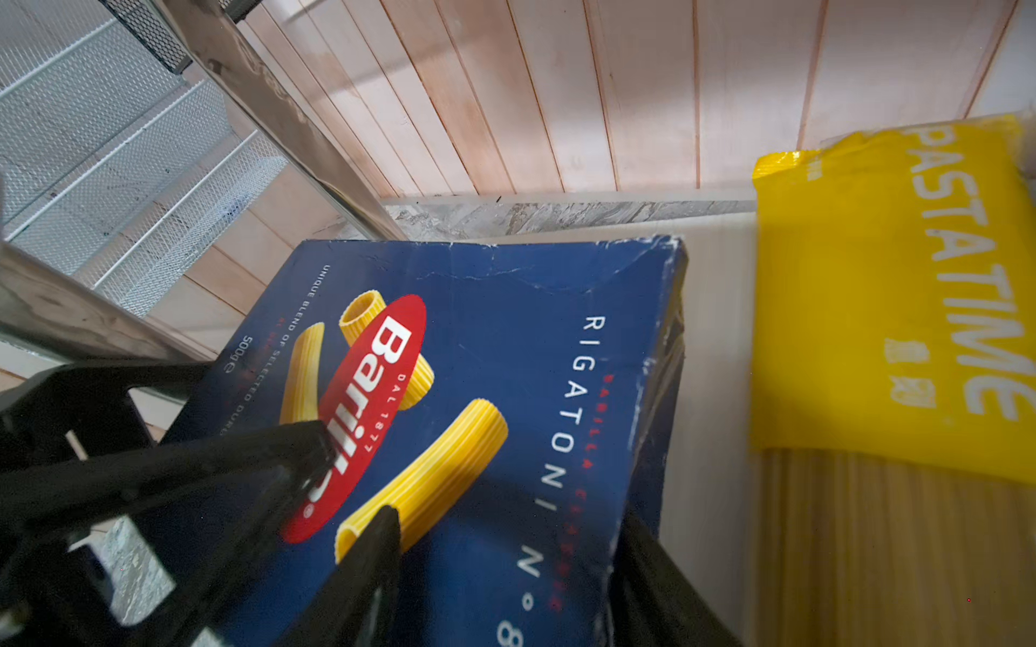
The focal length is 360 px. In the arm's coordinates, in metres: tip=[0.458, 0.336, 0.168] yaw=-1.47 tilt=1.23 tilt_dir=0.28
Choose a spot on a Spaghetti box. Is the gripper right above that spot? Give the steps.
Spaghetti box: at (483, 369)
Spot straight below the gripper: (488, 523)
Offset right in the picture ≈ 0.004 m
Offset up in the picture ≈ 0.037 m
Picture right, in the arm's axes = (cos(yaw), sin(yaw)) = (cos(-1.47), sin(-1.47)) = (0.101, -0.995)
Picture up, in the arm's axes = (-sin(yaw), cos(yaw)) = (0.995, 0.101)
Move = offset right × picture right + offset up × picture up = 0.004 × (0.101, -0.995) + 0.037 × (0.995, 0.101) = (0.037, 0.000) m
Goal = tip + move = (0.458, 0.336) + (0.037, 0.000) = (0.495, 0.336) m
Length of the move = √(0.037² + 0.000²) = 0.037 m
Lined up (within 0.02 m)? 0.037 ≥ 0.02, so no
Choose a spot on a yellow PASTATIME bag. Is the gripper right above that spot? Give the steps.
Yellow PASTATIME bag: at (893, 367)
Spot straight below the gripper: (488, 523)
Offset right in the picture ≈ 0.116 m
Offset up in the picture ≈ 0.037 m
Picture right, in the arm's axes = (cos(yaw), sin(yaw)) = (cos(-1.47), sin(-1.47)) = (0.101, -0.995)
Picture up, in the arm's axes = (-sin(yaw), cos(yaw)) = (0.995, 0.101)
Move = offset right × picture right + offset up × picture up = 0.116 × (0.101, -0.995) + 0.037 × (0.995, 0.101) = (0.049, -0.112) m
Goal = tip + move = (0.458, 0.336) + (0.049, -0.112) = (0.507, 0.224) m
Length of the move = √(0.049² + (-0.112)²) = 0.122 m
Lined up (within 0.02 m)? 0.122 ≥ 0.02, so no
